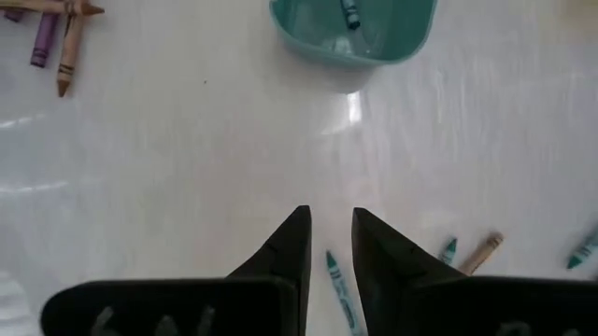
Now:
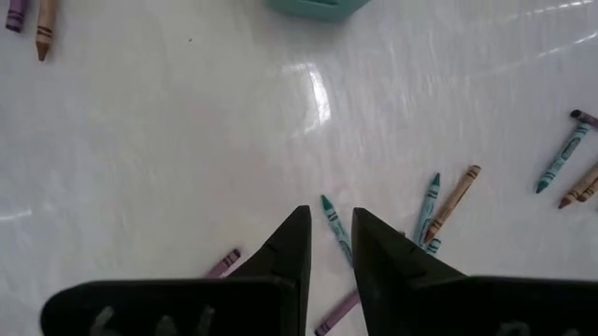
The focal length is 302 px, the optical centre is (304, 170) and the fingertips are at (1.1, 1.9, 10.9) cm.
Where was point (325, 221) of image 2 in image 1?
[329, 279]
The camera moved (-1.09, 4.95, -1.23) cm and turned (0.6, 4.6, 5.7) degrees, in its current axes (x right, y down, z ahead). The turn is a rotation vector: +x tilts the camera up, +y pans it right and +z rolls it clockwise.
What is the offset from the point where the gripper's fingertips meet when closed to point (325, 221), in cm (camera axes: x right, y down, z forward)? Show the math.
Match in image 1: (329, 279)
Lens distortion: small
Without the rotation = (329, 279) rotated by (-0.6, -4.6, -5.7) degrees = (316, 280)
Disparity in y = 280 - 221 = 59 px
Pixels from centre = 280 - 170 = 110 px
Depth = (focal length * move down - pixels from centre * move ahead) / disparity = (302 * 4.95 - 110 * (-1.23)) / 59 = (1494.9 - (-135.3)) / 59 = 1630.2 / 59 = 27.6 cm
Right of the camera = (x - centre x) * depth / focal length = (325 - 304) * 27.6 / 302 = 1.9 cm
Down from the camera = (y - centre y) * depth / focal length = (221 - 170) * 27.6 / 302 = 4.7 cm
From the fingertips = (right, down, depth) - fingertips = (1.9, 4.7, 27.6) - (1.1, 1.9, 10.9) = (0.8, 2.8, 16.7) cm
If I closed now, would that point be between the fingertips? no
